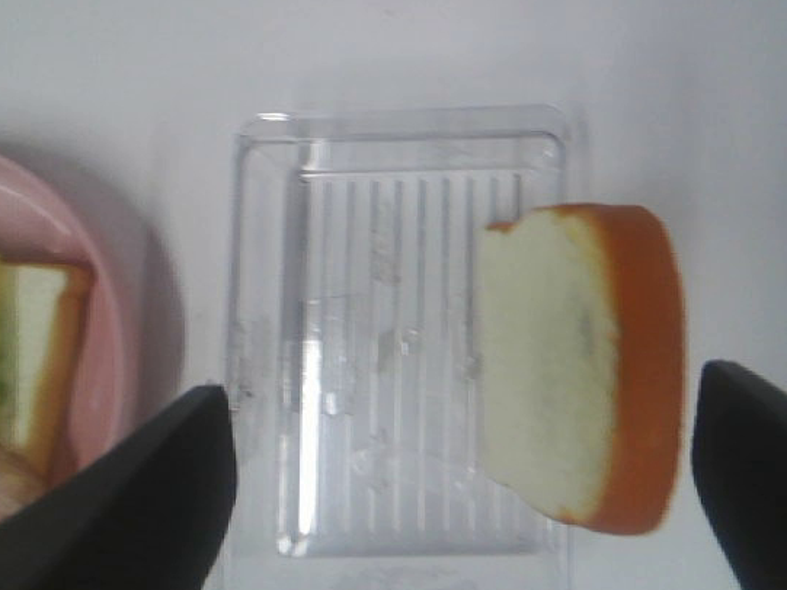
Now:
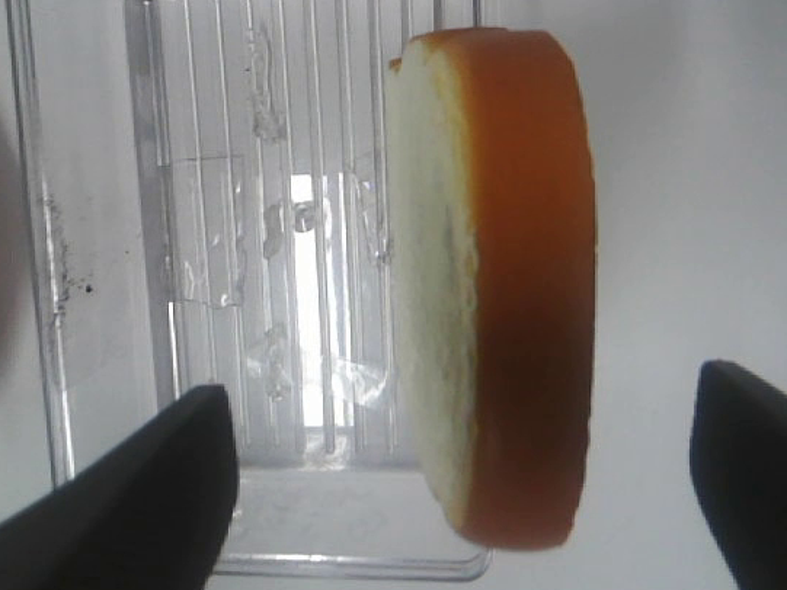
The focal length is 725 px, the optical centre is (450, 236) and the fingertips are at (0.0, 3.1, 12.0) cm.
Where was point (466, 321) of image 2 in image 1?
[605, 373]
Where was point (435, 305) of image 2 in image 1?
[565, 375]
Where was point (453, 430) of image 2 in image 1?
[587, 450]
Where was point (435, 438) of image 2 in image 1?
[564, 466]
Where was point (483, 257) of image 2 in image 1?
[624, 330]
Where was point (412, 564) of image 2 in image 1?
out of view
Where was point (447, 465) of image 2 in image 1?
[579, 477]
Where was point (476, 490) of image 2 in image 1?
[614, 479]
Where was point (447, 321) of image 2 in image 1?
[580, 381]
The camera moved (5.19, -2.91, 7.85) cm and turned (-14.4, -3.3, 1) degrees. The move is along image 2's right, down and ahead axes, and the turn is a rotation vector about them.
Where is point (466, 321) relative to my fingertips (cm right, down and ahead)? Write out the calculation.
Match in image 1: (605, 373)
Lens distortion: small
Corrected for the turn = (605, 373) rotated by (14.4, 3.3, -1) degrees = (648, 187)
Parallax in x = 648 − 466 = 182 px
Pixels from centre = 648 − 450 = 198 px
Depth = (focal length × move right − pixels from centre × move ahead) ÷ parallax = (725 × 5.19 − 198 × 7.85) ÷ 182 = (3762.75 − 1554.3) ÷ 182 = 2208.45 ÷ 182 = 12.1 cm
Right of the camera = (x − centre x) × depth ÷ focal length = (466 − 450) × 12.1 ÷ 725 = 0.3 cm
Down from the camera = (y − centre y) × depth ÷ focal length = (321 − 236) × 12.1 ÷ 725 = 1.4 cm
Offset = (right, down, depth) − fingertips = (0.3, 1.4, 12.1) − (0.0, 3.1, 12.0) = (0.3, -1.7, 0.1) cm
Would the fingertips close on that exact spot? maybe
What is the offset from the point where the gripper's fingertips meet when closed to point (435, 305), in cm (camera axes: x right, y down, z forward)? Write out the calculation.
Match in image 1: (565, 375)
Lens distortion: small
Corrected for the turn = (565, 375) rotated by (14.4, 3.3, -1) degrees = (607, 189)
Parallax in x = 607 − 435 = 172 px
Pixels from centre = 607 − 450 = 157 px
Depth = (focal length × move right − pixels from centre × move ahead) ÷ parallax = (725 × 5.19 − 157 × 7.85) ÷ 172 = (3762.75 − 1232.45) ÷ 172 = 2530.3 ÷ 172 = 14.7 cm
Right of the camera = (x − centre x) × depth ÷ focal length = (435 − 450) × 14.7 ÷ 725 = -0.3 cm
Down from the camera = (y − centre y) × depth ÷ focal length = (305 − 236) × 14.7 ÷ 725 = 1.4 cm
Offset = (right, down, depth) − fingertips = (-0.3, 1.4, 14.7) − (0.0, 3.1, 12.0) = (-0.3, -1.7, 2.7) cm
Would the fingertips close on that exact spot? no
